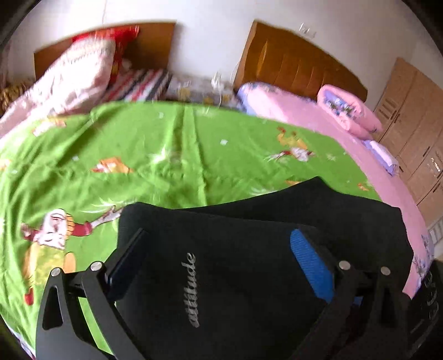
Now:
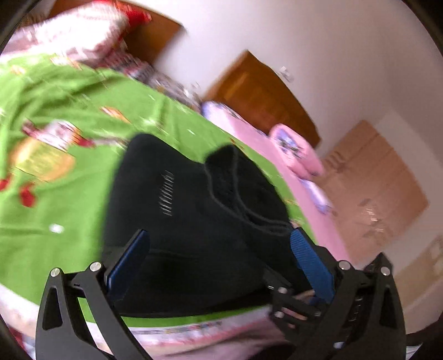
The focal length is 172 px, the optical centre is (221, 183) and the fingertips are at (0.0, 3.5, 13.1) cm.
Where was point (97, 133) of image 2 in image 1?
[90, 211]
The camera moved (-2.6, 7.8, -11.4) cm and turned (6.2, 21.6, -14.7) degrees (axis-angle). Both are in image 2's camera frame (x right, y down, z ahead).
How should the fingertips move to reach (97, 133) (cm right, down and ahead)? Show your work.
Match in image 1: (90, 211)
Lens distortion: significant, but it mostly cancels in the depth
Corrected for the turn = (90, 211) rotated by (-6.2, -21.6, 14.7) degrees = (-77, 186)
Shift in x = -77 - 97 = -174 px
Pixels from centre = -77 - 221 = -298 px
Depth = (focal length * move right - pixels from centre * move ahead) / shift = (172 * (-2.6) - (-298) * (-11.4)) / (-174) = (-447.2 - 3397.2) / (-174) = -3844.4 / (-174) = 22.1 cm
Right of the camera ≈ -20.5 cm
Down from the camera ≈ -8.2 cm
Offset = (right, down, depth) - fingertips = (-20.5, -8.2, 22.1) - (0.0, 3.5, 13.1) = (-20.5, -11.7, 9.0) cm
Between the fingers? no
